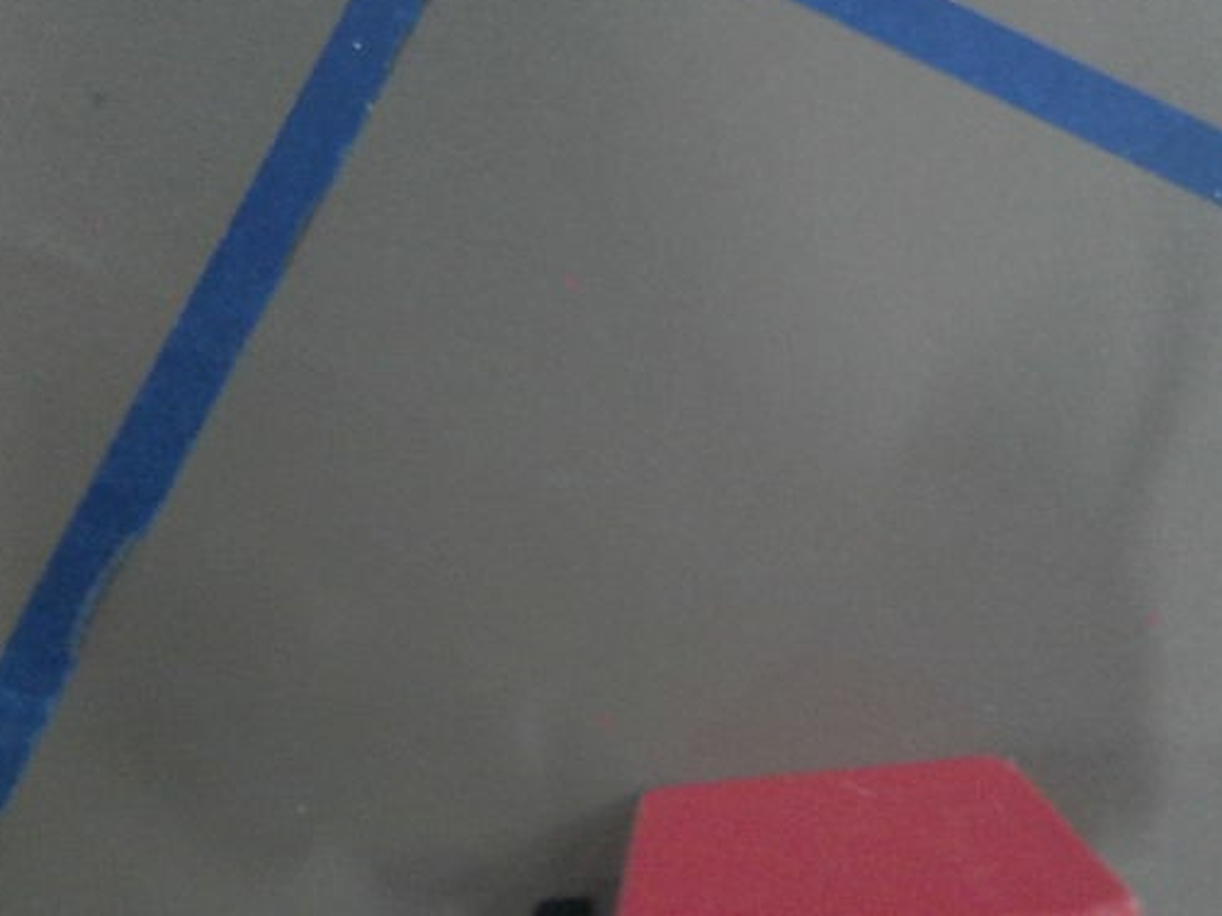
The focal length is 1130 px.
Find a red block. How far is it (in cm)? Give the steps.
Pixel: (960, 837)
Edges: (635, 837), (1077, 837)
Span in pixels = 1077 − 635 = 442 px
Actual span ≈ 5.0 cm
Depth = focal length × actual span ÷ span in pixels = 1130 × 5.0 ÷ 442 = 12.8 cm
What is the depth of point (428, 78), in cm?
15.6
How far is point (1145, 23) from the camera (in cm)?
15.9
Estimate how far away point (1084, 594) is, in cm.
15.3
